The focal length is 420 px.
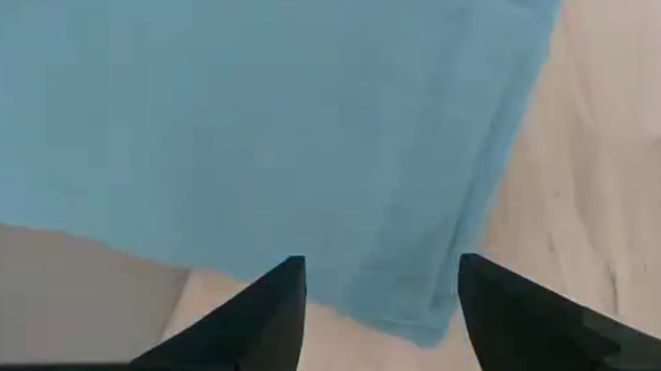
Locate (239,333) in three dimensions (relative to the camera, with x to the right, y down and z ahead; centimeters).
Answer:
(-1.4, 2.3, 6.4)

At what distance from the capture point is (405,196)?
142 mm

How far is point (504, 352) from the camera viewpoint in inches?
3.15

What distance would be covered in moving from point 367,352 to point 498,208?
0.069 meters

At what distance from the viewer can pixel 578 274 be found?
0.478 ft

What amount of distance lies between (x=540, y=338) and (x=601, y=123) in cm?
10.0

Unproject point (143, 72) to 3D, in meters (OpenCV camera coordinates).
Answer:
(-0.060, -0.036, 0.137)

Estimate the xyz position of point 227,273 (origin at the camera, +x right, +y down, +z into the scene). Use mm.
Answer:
(-36, 31, 147)

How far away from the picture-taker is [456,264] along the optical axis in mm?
146

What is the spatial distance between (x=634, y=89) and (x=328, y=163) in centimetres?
10.3

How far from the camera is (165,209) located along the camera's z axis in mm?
144

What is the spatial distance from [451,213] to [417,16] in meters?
0.065

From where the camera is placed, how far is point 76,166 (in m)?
0.142

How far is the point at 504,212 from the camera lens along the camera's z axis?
143mm

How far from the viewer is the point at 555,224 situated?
14.3 cm

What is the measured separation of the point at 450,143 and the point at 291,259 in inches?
2.75

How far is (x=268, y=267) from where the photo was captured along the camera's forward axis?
0.481ft

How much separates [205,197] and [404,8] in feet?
0.292
